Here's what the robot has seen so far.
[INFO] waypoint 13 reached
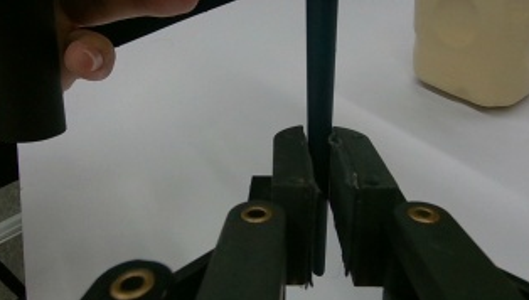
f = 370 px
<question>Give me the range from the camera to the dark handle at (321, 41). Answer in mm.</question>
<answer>80 millimetres</answer>
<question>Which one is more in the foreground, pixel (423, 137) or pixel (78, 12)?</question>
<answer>pixel (78, 12)</answer>
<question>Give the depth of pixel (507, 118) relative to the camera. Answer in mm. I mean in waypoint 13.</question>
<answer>231 millimetres</answer>
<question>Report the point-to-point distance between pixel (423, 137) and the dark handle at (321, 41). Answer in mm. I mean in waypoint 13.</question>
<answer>181 millimetres</answer>
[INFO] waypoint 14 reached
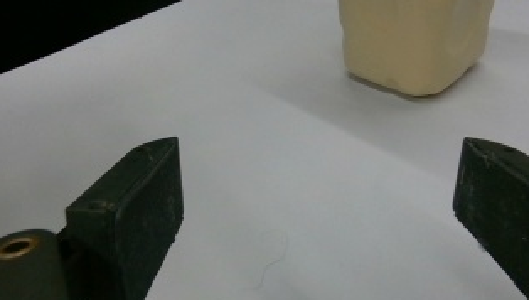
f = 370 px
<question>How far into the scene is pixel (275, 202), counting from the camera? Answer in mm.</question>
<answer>199 millimetres</answer>
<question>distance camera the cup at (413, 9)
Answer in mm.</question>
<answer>195 millimetres</answer>
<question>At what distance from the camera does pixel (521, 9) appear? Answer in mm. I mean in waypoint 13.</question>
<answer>185 millimetres</answer>
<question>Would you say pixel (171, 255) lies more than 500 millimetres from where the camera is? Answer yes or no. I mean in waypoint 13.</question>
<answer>no</answer>
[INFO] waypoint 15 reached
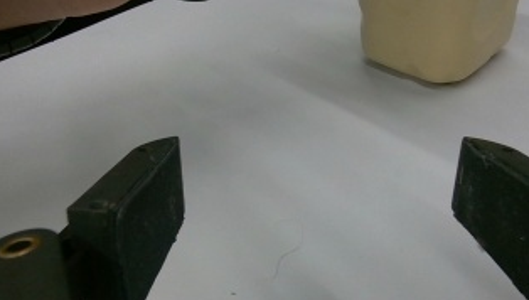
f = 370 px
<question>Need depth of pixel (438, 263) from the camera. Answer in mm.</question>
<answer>146 millimetres</answer>
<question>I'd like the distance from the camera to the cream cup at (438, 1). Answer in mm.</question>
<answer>186 millimetres</answer>
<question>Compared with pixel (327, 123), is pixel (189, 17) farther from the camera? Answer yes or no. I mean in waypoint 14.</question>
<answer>yes</answer>
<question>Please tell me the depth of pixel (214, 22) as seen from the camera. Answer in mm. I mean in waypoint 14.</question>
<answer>425 millimetres</answer>
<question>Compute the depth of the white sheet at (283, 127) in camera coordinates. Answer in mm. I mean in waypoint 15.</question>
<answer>232 millimetres</answer>
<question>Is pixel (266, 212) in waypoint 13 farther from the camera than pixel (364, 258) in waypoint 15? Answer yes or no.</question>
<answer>no</answer>
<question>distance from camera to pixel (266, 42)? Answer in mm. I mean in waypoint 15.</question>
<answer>326 millimetres</answer>
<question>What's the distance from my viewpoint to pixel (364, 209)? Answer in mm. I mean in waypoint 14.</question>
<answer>183 millimetres</answer>
